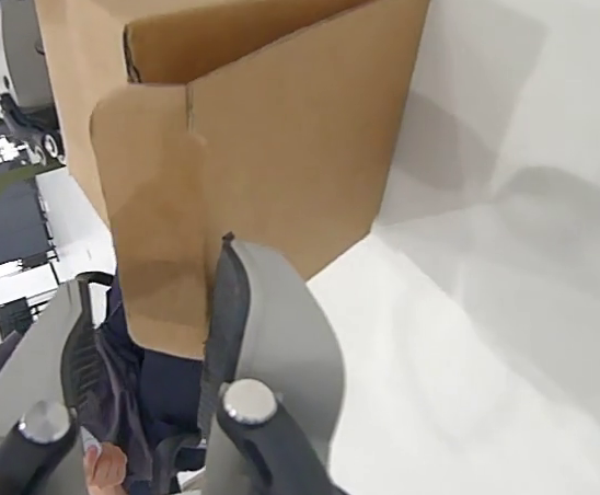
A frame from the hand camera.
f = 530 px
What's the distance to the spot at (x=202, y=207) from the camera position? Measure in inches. About 4.3 inches
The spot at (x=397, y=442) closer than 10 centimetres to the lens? No
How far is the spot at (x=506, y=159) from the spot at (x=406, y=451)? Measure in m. About 0.140 metres
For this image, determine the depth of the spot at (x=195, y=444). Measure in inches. About 34.8 inches
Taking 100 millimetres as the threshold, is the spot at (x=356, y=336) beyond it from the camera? Yes
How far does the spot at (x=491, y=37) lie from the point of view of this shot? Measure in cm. About 13.0 centimetres
